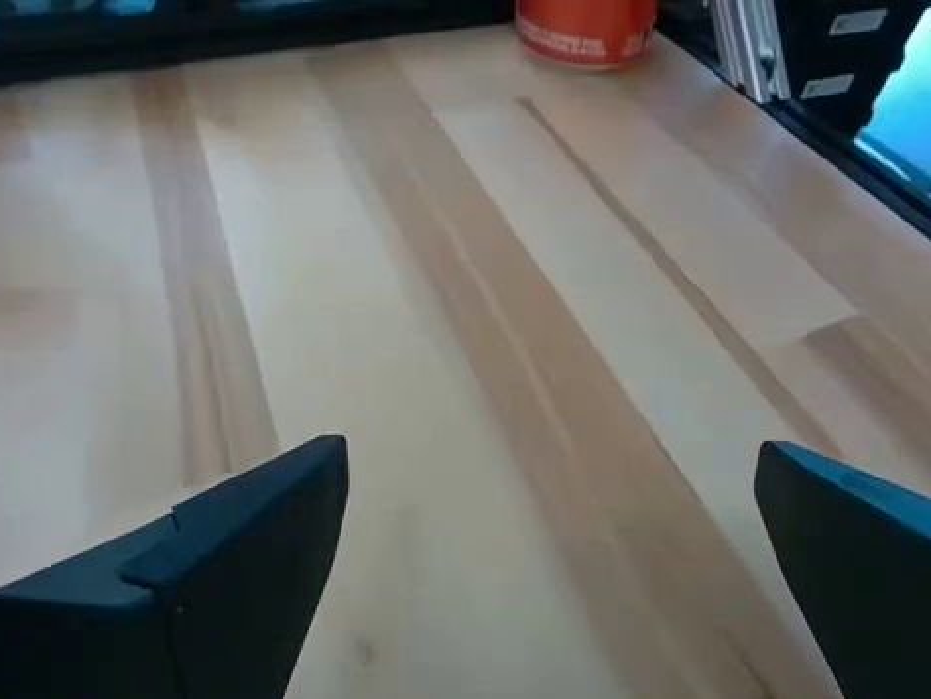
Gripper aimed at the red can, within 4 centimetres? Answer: Nope.
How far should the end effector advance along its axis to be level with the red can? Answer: 21.0 centimetres.
